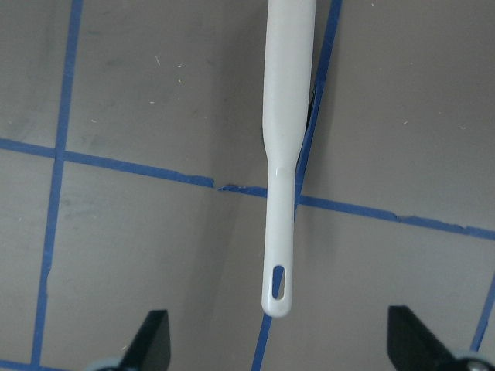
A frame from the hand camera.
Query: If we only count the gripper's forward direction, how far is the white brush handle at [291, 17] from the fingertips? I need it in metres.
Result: 0.15m
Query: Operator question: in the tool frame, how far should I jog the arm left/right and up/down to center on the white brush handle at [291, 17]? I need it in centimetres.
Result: 2cm to the right, then 18cm up
